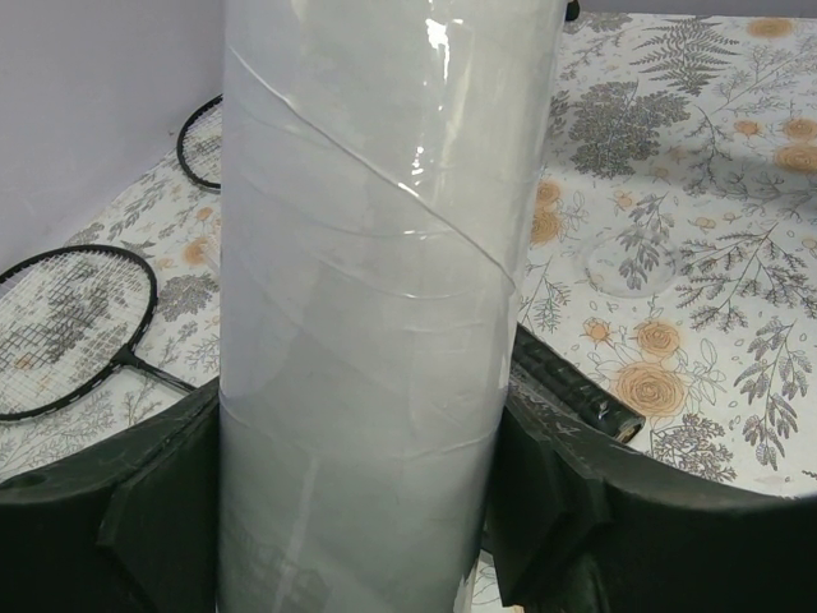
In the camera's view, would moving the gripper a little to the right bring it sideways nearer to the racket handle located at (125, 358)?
No.
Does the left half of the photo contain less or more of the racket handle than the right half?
More.
